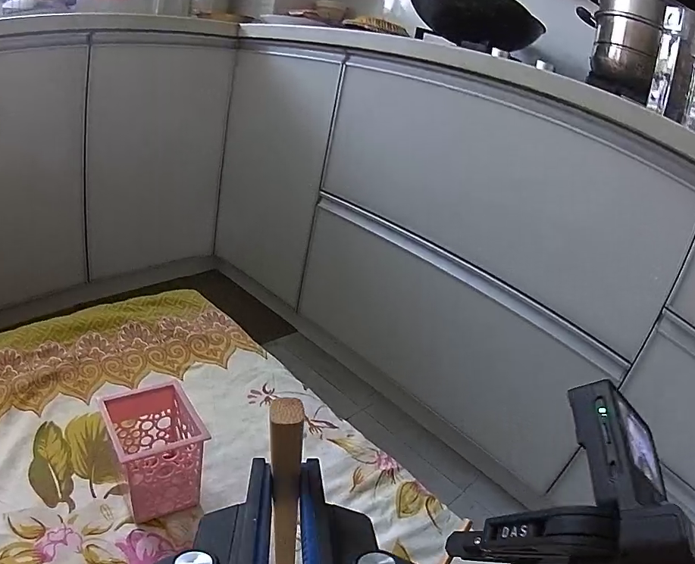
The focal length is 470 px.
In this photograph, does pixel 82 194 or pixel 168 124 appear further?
pixel 168 124

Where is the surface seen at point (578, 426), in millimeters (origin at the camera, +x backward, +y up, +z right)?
(-230, -74, 132)

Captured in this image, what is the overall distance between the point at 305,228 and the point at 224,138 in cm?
38.5

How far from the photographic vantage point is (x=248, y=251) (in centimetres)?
127.8

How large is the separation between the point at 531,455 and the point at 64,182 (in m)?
1.167

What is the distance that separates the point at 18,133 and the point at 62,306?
49.2 cm

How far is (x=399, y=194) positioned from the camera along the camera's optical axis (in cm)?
90.8

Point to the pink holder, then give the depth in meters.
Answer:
[153,453], 0.317 meters

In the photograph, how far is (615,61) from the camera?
739 mm

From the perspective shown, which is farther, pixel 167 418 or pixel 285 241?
pixel 285 241

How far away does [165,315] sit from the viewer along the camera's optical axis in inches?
25.31

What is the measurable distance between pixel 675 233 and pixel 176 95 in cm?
109.8

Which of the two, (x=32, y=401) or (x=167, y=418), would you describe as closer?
(x=167, y=418)

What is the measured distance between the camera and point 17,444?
1.229 feet

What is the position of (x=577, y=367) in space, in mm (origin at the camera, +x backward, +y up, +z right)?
(-718, -129, 393)

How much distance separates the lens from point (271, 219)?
118.5cm

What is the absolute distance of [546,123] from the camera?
0.679 m

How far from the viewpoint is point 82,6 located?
115.4 centimetres
